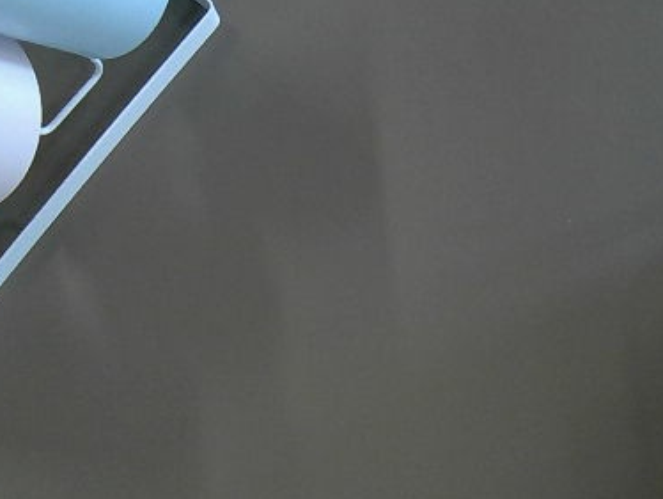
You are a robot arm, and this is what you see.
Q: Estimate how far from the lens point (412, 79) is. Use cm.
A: Around 40.1 cm.
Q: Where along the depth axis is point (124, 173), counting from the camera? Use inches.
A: Around 15.9 in.
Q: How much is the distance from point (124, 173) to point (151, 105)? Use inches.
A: Around 1.4 in.
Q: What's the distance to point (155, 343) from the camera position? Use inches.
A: Around 15.2 in.
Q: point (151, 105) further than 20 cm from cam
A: Yes.
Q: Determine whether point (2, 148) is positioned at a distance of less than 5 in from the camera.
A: No.
